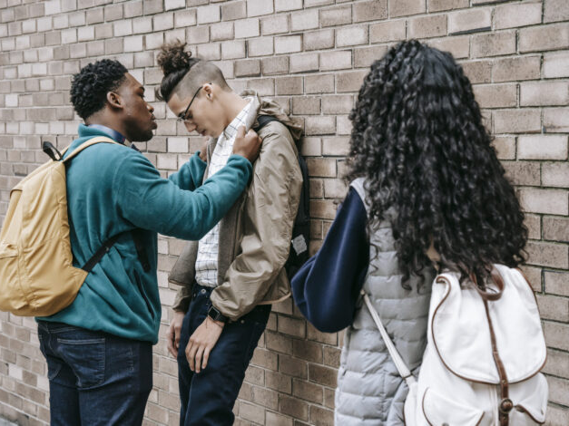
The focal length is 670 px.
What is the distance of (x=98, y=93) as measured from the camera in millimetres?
2843

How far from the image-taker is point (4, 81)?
197 inches

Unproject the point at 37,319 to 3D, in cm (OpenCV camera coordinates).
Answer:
(-101, 44, 275)

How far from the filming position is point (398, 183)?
1.81m

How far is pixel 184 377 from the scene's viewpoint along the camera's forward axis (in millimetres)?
3032

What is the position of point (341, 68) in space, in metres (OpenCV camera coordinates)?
(0.26, -0.67, 3.07)

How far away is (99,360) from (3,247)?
57 centimetres

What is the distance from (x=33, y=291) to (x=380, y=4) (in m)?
1.85

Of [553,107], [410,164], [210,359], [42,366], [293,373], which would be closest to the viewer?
[410,164]

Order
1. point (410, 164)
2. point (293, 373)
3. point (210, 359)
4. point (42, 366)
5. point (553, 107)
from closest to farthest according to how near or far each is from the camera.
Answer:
point (410, 164), point (553, 107), point (210, 359), point (293, 373), point (42, 366)

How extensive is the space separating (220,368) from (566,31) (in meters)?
1.89

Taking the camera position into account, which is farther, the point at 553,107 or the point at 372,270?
the point at 553,107

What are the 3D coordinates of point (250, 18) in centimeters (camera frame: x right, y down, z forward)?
(-18, -100, 344)

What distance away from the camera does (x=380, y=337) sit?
194 centimetres

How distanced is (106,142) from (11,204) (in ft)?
1.46

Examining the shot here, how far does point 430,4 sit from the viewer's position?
2.71 metres

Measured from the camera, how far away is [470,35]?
102 inches

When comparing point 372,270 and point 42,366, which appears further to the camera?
point 42,366

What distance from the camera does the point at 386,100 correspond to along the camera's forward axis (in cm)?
186

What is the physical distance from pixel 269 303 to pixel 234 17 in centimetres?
156

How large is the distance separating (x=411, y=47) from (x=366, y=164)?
1.17 ft

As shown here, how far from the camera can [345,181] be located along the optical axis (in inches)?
78.2

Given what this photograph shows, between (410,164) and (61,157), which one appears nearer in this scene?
(410,164)
